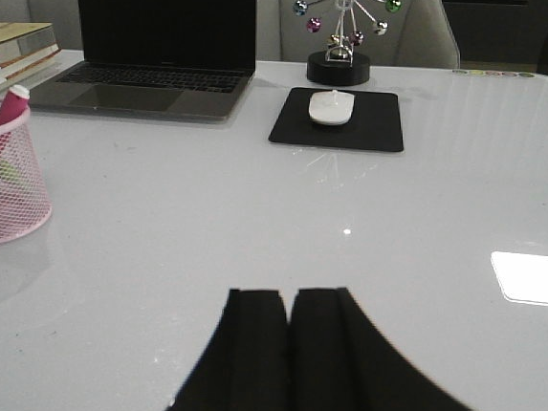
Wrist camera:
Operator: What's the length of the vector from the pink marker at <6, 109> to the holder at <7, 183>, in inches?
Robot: 2.4 inches
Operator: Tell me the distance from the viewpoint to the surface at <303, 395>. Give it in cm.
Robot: 8.1 centimeters
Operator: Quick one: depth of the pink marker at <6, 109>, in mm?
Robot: 383 millimeters
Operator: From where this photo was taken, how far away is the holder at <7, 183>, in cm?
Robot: 38.7 centimeters
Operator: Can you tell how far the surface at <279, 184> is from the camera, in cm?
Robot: 49.1 centimeters
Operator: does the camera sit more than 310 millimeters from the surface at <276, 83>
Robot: yes
